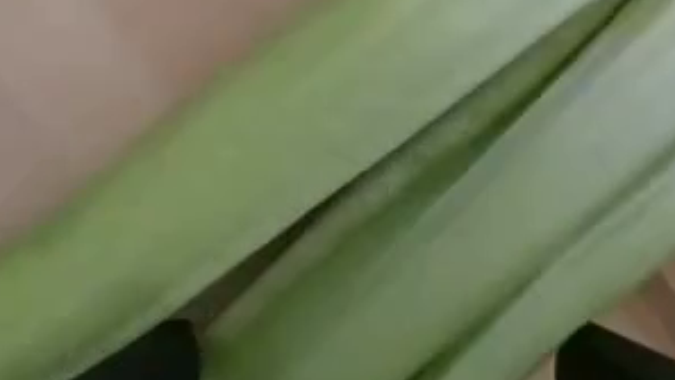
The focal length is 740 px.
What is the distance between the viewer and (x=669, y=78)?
9.6 cm

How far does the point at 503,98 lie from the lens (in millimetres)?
99

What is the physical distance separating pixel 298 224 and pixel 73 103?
0.039 metres

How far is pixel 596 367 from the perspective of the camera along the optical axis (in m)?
0.094

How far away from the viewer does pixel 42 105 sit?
0.111m

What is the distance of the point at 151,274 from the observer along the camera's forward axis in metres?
0.100

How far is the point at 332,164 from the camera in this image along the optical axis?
3.80 inches

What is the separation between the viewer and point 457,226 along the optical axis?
100 millimetres

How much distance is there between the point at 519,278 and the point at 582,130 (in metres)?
0.021

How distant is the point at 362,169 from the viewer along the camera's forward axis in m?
0.097

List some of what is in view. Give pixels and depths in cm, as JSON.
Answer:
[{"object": "long leek", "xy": [505, 149], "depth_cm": 9.8}]

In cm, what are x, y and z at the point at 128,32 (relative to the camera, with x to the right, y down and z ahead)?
(-3.1, -2.3, 11.1)

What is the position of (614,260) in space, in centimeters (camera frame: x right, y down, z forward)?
(3.8, 1.0, 10.2)

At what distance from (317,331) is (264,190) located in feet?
0.072
